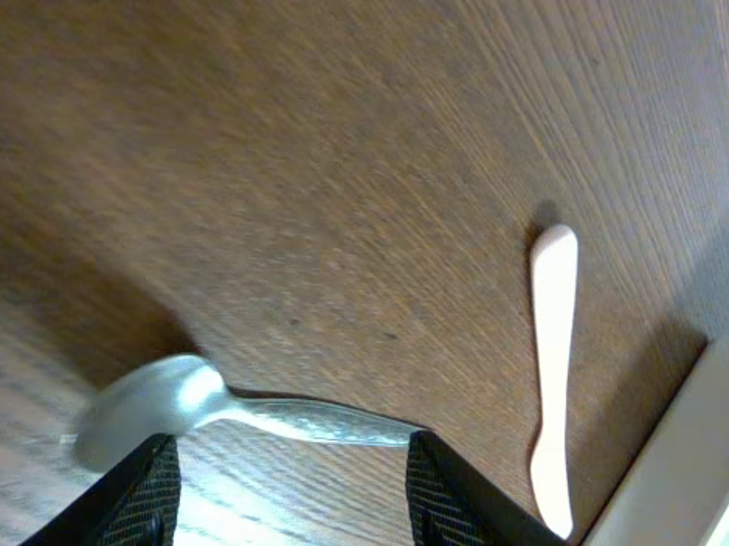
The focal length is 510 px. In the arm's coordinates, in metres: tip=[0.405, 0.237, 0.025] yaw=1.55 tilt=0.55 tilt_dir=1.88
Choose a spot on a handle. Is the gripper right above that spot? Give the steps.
Handle: at (303, 419)
Going straight down, the gripper lands at: (218, 379)
Gap right in the image: about 0.025 m
Gap up in the image: about -0.020 m
Image right, in the arm's axes = (cos(yaw), sin(yaw)) = (cos(1.55), sin(1.55)) = (0.021, 1.000)
Image up, in the arm's axes = (-sin(yaw), cos(yaw)) = (-1.000, 0.021)
Move = gap right * image right + gap up * image up = 0.025 * (0.021, 1.000) + (-0.020) * (-1.000, 0.021) = (0.021, 0.025) m
New position = tip + move = (0.405, 0.237) + (0.021, 0.025) = (0.426, 0.262) m
Length of the move = sqrt(0.021^2 + 0.025^2) = 0.033 m
Lined up (within 0.02 m)? 0.033 >= 0.02, so no
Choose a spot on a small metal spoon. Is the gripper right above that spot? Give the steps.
Small metal spoon: at (172, 396)
Going straight down, the gripper lands at: (218, 379)
Gap right in the image: about -0.013 m
Gap up in the image: about -0.001 m
Image right, in the arm's axes = (cos(yaw), sin(yaw)) = (cos(1.55), sin(1.55)) = (0.021, 1.000)
Image up, in the arm's axes = (-sin(yaw), cos(yaw)) = (-1.000, 0.021)
Move = gap right * image right + gap up * image up = -0.013 * (0.021, 1.000) + (-0.001) * (-1.000, 0.021) = (0.001, -0.013) m
New position = tip + move = (0.405, 0.237) + (0.001, -0.013) = (0.406, 0.224) m
Length of the move = sqrt(0.001^2 + (-0.013)^2) = 0.013 m
Lined up (within 0.02 m)? 0.013 < 0.02, so yes
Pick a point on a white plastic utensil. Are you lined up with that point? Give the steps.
White plastic utensil: at (554, 248)
Going straight down, the gripper lands at: (218, 379)
Gap right in the image: about 0.127 m
Gap up in the image: about 0.021 m
Image right, in the arm's axes = (cos(yaw), sin(yaw)) = (cos(1.55), sin(1.55)) = (0.021, 1.000)
Image up, in the arm's axes = (-sin(yaw), cos(yaw)) = (-1.000, 0.021)
Move = gap right * image right + gap up * image up = 0.127 * (0.021, 1.000) + 0.021 * (-1.000, 0.021) = (-0.018, 0.127) m
New position = tip + move = (0.405, 0.237) + (-0.018, 0.127) = (0.387, 0.364) m
Length of the move = sqrt((-0.018)^2 + 0.127^2) = 0.128 m
Lined up (within 0.02 m)? 0.128 >= 0.02, so no
